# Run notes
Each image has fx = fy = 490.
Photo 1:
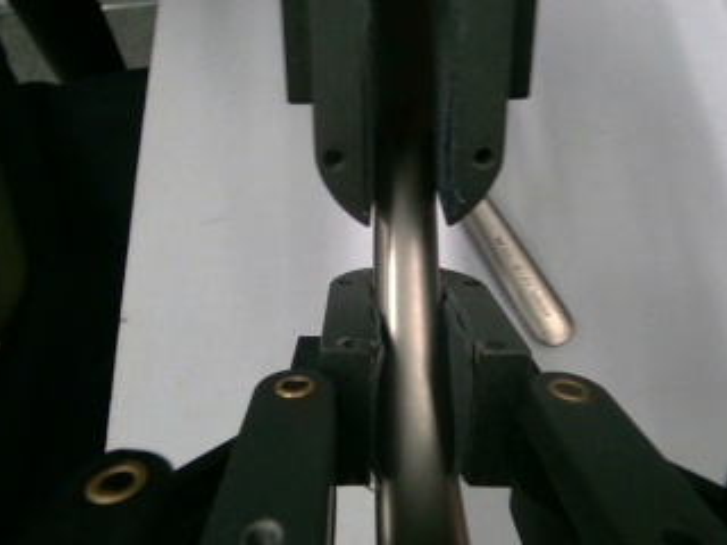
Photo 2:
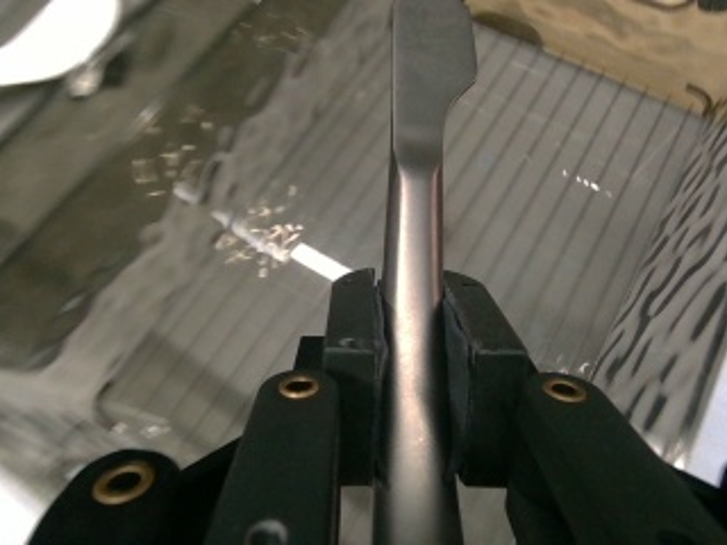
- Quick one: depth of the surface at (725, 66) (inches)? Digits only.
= 8.3
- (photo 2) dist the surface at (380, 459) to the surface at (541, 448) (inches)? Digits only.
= 1.1
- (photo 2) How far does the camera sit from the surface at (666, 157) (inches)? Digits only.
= 8.4
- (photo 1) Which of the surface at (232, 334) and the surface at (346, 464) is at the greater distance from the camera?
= surface at (232, 334)
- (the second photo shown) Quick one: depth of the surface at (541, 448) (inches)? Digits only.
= 2.5
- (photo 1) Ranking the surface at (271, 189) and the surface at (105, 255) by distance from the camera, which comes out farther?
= surface at (105, 255)
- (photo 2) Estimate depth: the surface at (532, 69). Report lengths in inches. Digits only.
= 9.2
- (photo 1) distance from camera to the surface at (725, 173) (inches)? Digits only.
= 6.5
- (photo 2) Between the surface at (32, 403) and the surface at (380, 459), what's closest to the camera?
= surface at (380, 459)
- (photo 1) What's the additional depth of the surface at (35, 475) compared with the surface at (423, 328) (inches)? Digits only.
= 4.9
